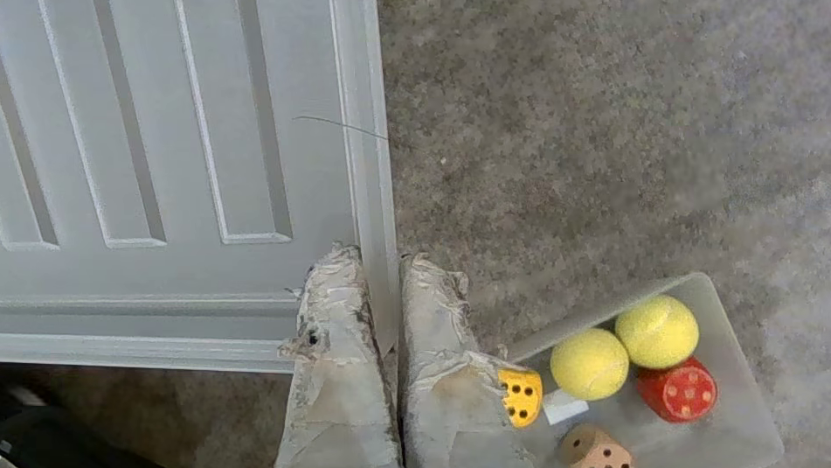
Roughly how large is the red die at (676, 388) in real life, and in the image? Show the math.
Physical span ≈ 5.2 cm
Edge pixels: (671, 368), (685, 422)
Span in the image = √((685 - 671)² + (422 - 368)²) = 56 px
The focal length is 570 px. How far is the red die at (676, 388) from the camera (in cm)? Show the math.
Depth = focal length · physical span / span in the image = 570 · 5.2 / 56 = 52.9 cm
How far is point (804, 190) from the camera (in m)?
0.535
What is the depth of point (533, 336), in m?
0.548
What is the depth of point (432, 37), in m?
0.533
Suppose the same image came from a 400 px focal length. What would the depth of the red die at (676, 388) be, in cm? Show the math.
Depth = focal length · physical span / span in the image = 400 · 5.2 / 56 = 37.1 cm
